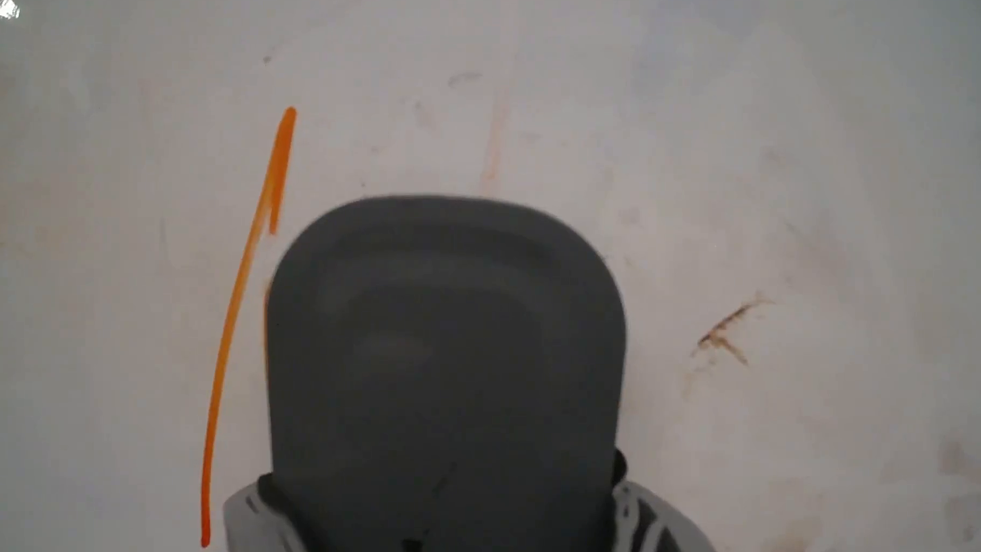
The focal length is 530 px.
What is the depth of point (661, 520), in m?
0.093
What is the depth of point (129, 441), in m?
0.119
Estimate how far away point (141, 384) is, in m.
0.113
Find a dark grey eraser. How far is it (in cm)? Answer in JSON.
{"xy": [444, 371], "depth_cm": 8.6}
